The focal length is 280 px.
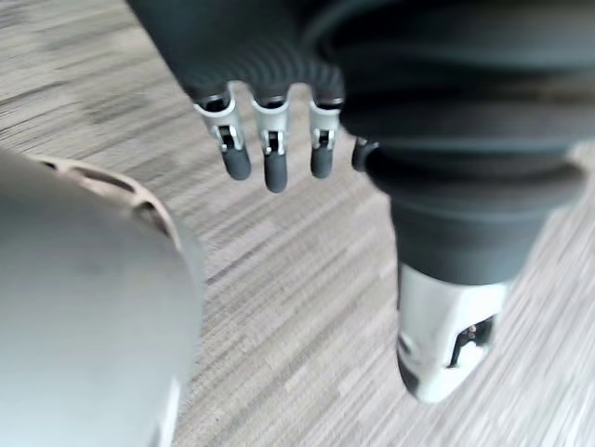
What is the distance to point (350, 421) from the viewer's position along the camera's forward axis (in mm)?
663

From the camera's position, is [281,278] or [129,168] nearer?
[129,168]

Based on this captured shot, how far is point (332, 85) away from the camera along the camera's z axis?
0.086 meters

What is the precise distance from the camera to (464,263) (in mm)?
69

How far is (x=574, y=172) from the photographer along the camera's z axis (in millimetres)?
61

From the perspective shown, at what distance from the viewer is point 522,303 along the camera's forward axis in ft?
3.408

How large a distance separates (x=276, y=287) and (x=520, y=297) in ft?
3.163

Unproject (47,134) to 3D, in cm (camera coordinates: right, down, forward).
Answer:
(-38.9, -14.4, 42.5)

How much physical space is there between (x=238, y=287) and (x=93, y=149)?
33.0 centimetres

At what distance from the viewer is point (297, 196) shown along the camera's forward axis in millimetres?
620

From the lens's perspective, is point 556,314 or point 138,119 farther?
point 556,314

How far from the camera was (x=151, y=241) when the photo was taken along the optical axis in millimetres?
134

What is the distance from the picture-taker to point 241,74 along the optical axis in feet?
0.277

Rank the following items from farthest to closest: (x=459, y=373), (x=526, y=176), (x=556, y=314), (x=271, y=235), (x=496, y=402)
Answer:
(x=556, y=314) > (x=496, y=402) > (x=271, y=235) > (x=459, y=373) > (x=526, y=176)

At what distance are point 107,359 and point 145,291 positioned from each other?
2.8 cm

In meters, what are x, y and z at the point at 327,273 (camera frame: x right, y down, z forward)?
(0.052, 0.099, 0.650)

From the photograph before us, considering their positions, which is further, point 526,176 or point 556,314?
point 556,314

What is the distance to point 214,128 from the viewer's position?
0.519ft

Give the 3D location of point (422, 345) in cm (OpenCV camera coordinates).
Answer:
(3.3, 3.2, 7.8)

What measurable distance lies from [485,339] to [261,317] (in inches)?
20.24

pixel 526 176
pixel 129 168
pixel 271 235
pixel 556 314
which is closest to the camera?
pixel 526 176

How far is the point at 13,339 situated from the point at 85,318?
0.018m

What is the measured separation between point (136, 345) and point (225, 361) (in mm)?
474
